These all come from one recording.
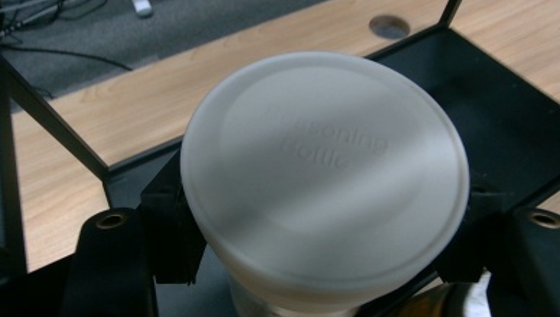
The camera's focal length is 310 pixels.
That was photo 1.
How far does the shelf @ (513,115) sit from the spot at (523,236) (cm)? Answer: 30.2
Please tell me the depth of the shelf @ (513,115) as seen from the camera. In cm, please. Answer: 30.1
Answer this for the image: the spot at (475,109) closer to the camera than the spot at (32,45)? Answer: yes
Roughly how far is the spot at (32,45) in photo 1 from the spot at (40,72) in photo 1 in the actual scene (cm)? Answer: 22.0
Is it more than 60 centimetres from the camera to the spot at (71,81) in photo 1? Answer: yes
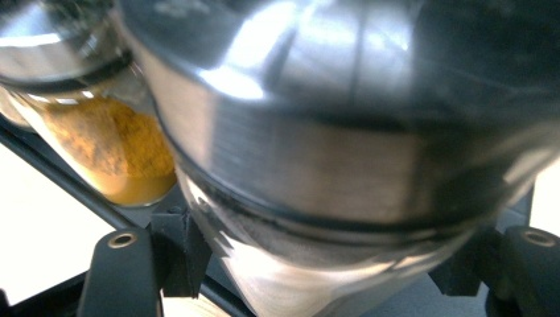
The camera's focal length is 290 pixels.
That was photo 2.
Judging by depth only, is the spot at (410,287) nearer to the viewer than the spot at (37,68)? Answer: no
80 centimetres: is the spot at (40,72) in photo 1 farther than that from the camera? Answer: yes
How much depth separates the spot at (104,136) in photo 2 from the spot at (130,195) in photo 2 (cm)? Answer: 3.0
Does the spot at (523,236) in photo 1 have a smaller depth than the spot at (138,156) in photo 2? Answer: yes
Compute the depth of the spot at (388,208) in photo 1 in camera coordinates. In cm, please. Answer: 6.7
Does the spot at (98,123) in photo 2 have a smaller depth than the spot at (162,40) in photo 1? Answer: yes
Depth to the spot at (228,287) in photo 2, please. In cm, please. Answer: 14.7
